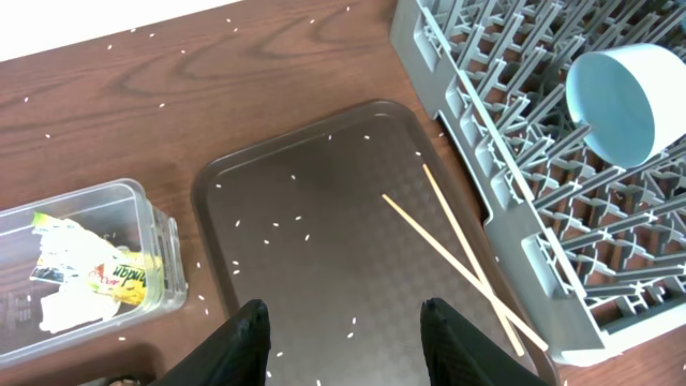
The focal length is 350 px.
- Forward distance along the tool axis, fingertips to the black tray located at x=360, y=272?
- 9.7 in
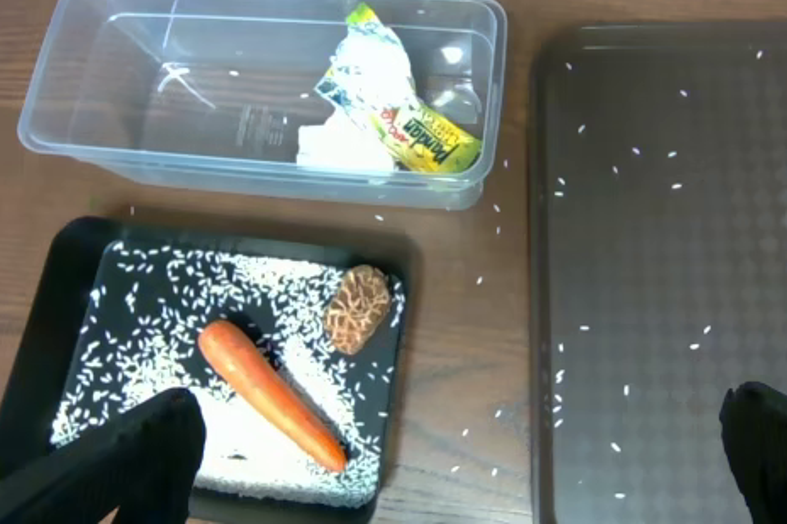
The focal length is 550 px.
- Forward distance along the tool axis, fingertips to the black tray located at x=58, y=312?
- 10.4 in
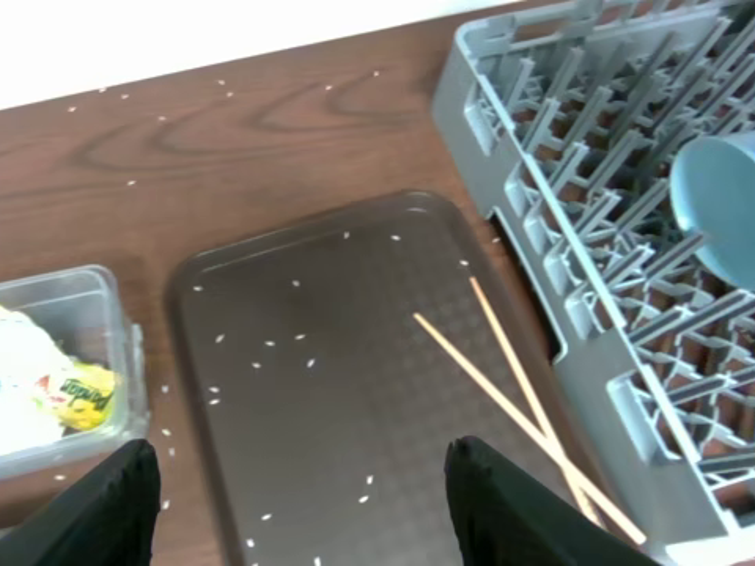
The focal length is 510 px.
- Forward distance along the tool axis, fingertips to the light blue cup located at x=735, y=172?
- 11.2 in
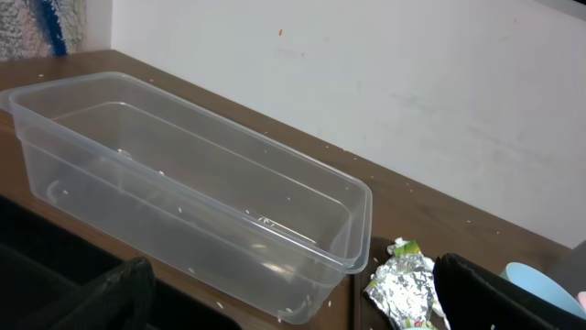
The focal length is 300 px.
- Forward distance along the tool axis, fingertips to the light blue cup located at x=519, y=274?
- 6.1 in
